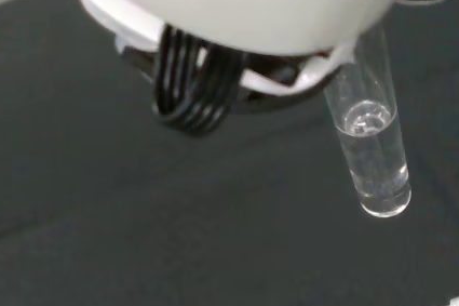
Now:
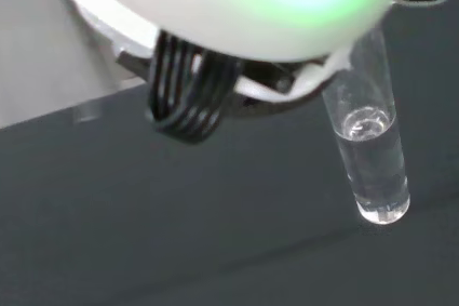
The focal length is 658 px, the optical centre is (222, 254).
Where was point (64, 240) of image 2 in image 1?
[45, 131]
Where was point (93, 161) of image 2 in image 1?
[78, 41]
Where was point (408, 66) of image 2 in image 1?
out of view
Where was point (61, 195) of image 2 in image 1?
[41, 81]
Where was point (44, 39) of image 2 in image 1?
out of view
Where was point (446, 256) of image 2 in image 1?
out of view
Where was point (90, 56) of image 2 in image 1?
out of view
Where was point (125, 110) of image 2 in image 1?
out of view
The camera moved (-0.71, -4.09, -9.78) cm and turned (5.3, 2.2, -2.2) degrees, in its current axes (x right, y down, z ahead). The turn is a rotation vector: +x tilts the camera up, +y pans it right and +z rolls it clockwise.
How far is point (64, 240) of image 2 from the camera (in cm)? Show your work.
Same point in image 1: (45, 131)
Lens distortion: small
Corrected for the turn = (45, 131) rotated by (-5.3, -2.2, 2.2) degrees = (24, 185)
Disparity in y = 185 - 240 = -55 px
Pixels from centre = 185 - 254 = -69 px
Depth = (focal length * move down - pixels from centre * move ahead) / disparity = (658 * (-4.09) - (-69) * (-9.78)) / (-55) = (-2691.22 - 674.82) / (-55) = -3366.04 / (-55) = 61.2 cm
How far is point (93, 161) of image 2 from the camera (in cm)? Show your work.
Same point in image 1: (78, 41)
Lens distortion: small
Corrected for the turn = (78, 41) rotated by (-5.3, -2.2, 2.2) degrees = (62, 99)
Disparity in y = 99 - 161 = -62 px
Pixels from centre = 99 - 254 = -155 px
Depth = (focal length * move down - pixels from centre * move ahead) / disparity = (658 * (-4.09) - (-155) * (-9.78)) / (-62) = (-2691.22 - 1515.9) / (-62) = -4207.12 / (-62) = 67.9 cm
